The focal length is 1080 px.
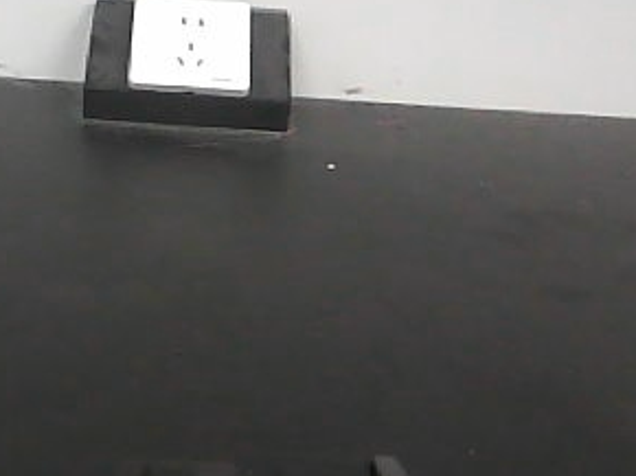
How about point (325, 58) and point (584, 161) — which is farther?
point (325, 58)

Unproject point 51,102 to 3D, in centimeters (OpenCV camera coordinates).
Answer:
(-19.6, -10.0, 78.9)

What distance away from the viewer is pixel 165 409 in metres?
0.444

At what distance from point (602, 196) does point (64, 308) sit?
378 mm

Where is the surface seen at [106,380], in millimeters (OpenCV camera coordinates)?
(-91, 61, 459)

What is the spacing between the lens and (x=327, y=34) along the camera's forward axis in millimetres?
846

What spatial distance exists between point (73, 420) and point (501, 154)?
1.440ft

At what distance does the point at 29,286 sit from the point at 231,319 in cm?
10.2

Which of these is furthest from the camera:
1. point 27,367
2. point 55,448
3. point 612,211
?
point 612,211

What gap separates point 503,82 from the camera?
87.6 cm

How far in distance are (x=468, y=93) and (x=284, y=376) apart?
1.498ft

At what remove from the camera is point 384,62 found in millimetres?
860

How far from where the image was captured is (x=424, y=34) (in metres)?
0.853

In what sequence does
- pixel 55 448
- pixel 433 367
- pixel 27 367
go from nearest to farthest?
1. pixel 55 448
2. pixel 27 367
3. pixel 433 367

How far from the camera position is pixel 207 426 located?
17.17 inches

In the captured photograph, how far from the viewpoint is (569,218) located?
68.3 cm

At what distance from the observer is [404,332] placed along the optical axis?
52.7 centimetres

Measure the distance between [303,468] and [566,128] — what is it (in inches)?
20.10

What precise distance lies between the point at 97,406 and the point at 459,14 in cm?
51.6

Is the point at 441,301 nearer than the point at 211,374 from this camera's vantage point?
No

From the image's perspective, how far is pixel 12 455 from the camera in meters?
0.405

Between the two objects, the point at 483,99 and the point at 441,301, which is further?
the point at 483,99

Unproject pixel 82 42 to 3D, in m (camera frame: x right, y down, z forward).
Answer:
(-0.182, -0.151, 0.831)
